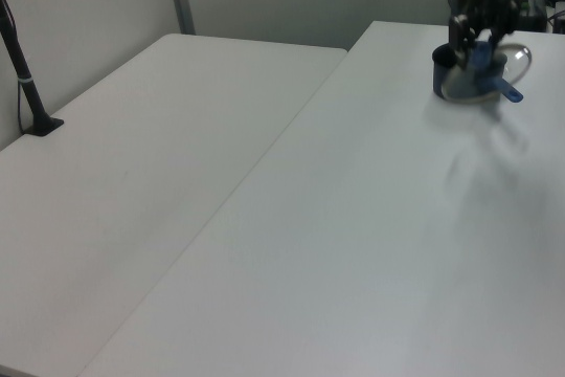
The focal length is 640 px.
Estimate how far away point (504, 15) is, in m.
1.145
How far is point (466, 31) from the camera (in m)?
1.123
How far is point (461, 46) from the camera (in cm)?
112.2
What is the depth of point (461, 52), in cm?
114.1
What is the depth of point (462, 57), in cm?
115.1
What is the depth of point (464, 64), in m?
1.159
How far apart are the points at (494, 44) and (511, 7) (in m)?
0.070
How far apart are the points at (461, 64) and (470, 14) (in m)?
0.105
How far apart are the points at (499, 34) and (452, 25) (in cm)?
10.9
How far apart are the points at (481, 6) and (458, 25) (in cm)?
4.7
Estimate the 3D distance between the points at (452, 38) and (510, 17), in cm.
11.2
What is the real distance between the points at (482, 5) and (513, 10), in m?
0.093
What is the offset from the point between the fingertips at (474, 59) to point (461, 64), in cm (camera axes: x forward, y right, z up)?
-1.8, -2.7, -1.3
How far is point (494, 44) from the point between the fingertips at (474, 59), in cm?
4.3
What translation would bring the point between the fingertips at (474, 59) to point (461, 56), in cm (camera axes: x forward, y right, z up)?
-3.4, -3.0, -0.2
